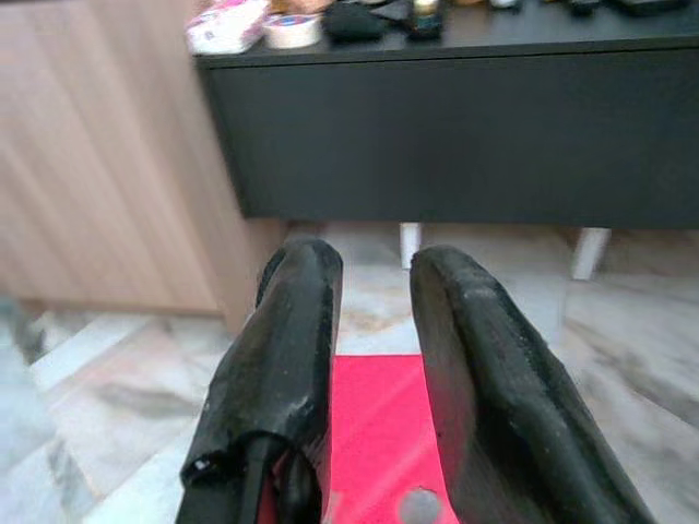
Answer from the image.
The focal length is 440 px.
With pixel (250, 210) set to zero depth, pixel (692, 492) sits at -272mm.
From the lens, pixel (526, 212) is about 832mm away.
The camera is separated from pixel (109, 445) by 812mm.
